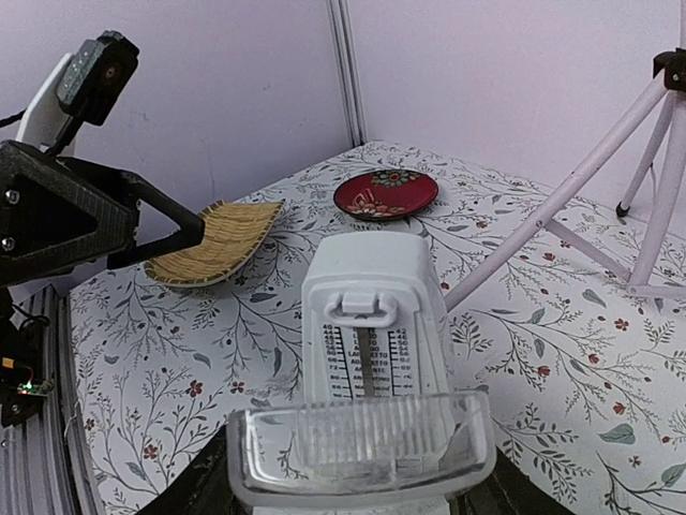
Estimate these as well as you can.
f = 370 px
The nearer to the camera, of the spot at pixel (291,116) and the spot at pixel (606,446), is the spot at pixel (606,446).
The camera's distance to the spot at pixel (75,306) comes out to 45.7 centimetres.
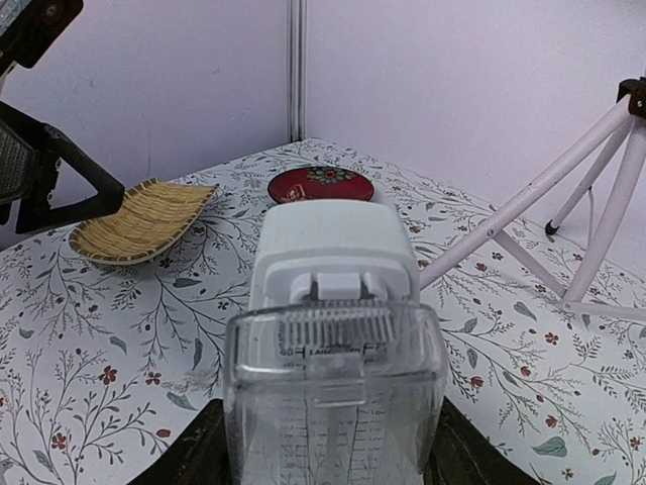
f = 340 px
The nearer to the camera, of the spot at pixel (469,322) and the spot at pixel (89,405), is the spot at pixel (89,405).
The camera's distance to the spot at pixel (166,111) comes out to 57.1 centimetres.
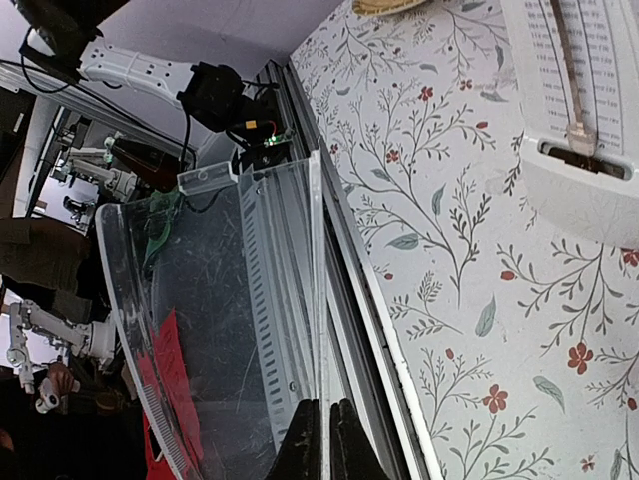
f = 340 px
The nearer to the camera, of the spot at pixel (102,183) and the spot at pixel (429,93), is the spot at pixel (429,93).
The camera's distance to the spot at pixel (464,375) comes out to 21.3 centimetres.
